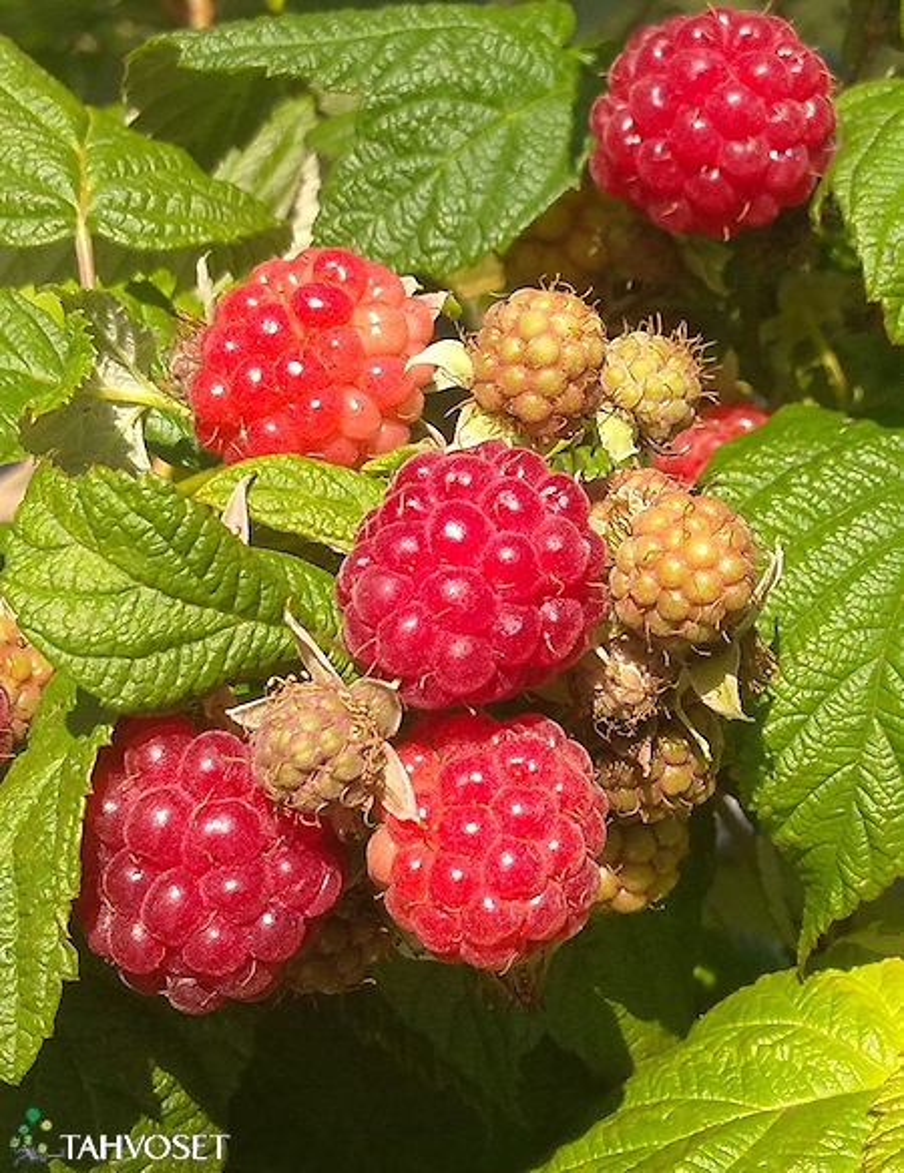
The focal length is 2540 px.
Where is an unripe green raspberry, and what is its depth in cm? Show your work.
Pixel: (684, 571)
Opposite edges: (657, 639), (714, 497)
Size in pixels = √((714 - 657)² + (639 - 497)²) = 153 px
Actual size ≈ 1.1 cm
Distance from the camera = focal length × actual size / size in pixels = 2540 × 1.1 / 153 = 18.3 cm
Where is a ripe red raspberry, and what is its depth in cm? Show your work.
Pixel: (195, 868)
Opposite edges: (135, 720), (252, 999)
Size in pixels = √((252 - 135)² + (999 - 720)²) = 303 px
Actual size ≈ 2.1 cm
Distance from the camera = focal length × actual size / size in pixels = 2540 × 2.1 / 303 = 17.6 cm
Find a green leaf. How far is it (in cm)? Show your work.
Pixel: (159, 193)
Opposite edges: (87, 163), (262, 231)
Size in pixels = √((262 - 87)² + (231 - 163)²) = 188 px
Actual size ≈ 1.8 cm
Distance from the camera = focal length × actual size / size in pixels = 2540 × 1.8 / 188 = 24.3 cm
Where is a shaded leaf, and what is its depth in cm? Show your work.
Pixel: (300, 497)
Opposite edges: (205, 481), (374, 507)
Size in pixels = √((374 - 205)² + (507 - 481)²) = 171 px
Actual size ≈ 1.3 cm
Distance from the camera = focal length × actual size / size in pixels = 2540 × 1.3 / 171 = 19.3 cm
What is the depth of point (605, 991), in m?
0.220
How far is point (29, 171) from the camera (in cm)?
23.7
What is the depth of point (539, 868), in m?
0.175
